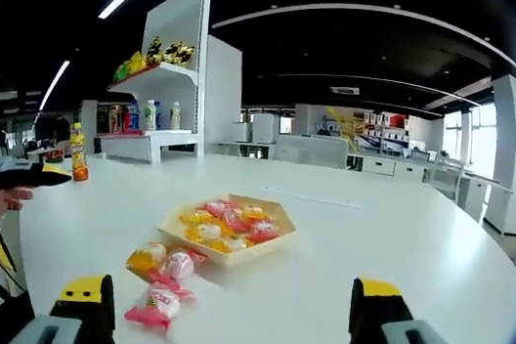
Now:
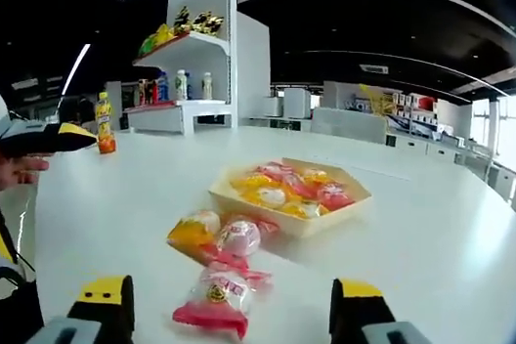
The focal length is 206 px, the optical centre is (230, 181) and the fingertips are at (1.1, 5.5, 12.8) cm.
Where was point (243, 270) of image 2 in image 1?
[175, 288]
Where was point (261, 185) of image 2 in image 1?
[201, 221]
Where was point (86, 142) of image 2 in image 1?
[64, 179]
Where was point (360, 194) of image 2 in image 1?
[286, 229]
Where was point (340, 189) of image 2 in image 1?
[269, 224]
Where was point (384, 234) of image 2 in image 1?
[308, 263]
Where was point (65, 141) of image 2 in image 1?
[47, 177]
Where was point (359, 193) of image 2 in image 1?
[286, 227]
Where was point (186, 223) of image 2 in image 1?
[138, 253]
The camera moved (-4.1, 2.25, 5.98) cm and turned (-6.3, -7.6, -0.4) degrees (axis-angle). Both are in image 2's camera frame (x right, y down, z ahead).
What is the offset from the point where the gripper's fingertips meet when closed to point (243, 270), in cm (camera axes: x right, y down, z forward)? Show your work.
Same point in image 1: (175, 288)
Lens distortion: too large to triangulate
Estimated depth ≈ 14.2 cm
Right of the camera ≈ 0.9 cm
Down from the camera ≈ 6.5 cm
Offset = (right, down, depth) - fingertips = (0.9, 6.5, 14.2) - (1.1, 5.5, 12.8) = (-0.2, 1.0, 1.4) cm
Would closing now pinch that exact spot? maybe
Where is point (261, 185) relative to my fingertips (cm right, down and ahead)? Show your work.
Same point in image 1: (201, 221)
Lens distortion: small
With the camera's turn undone = (201, 221) rotated by (6.3, 7.6, 0.4) degrees = (229, 197)
Parallax in x = 229 - 261 = -32 px
Pixels from centre = 229 - 230 = -1 px
Depth = (focal length * move right - pixels from centre * move ahead) / parallax = (206 * (-4.1) - (-1) * 5.98) / (-32) = (-844.6 - (-5.98)) / (-32) = -838.62 / (-32) = 26.2 cm
Right of the camera = (x - centre x) * depth / focal length = (261 - 230) * 26.2 / 206 = 3.9 cm
Down from the camera = (y - centre y) * depth / focal length = (185 - 181) * 26.2 / 206 = 0.5 cm
Offset = (right, down, depth) - fingertips = (3.9, 0.5, 26.2) - (1.1, 5.5, 12.8) = (2.8, -5.0, 13.4) cm
Would closing now pinch that exact spot? no
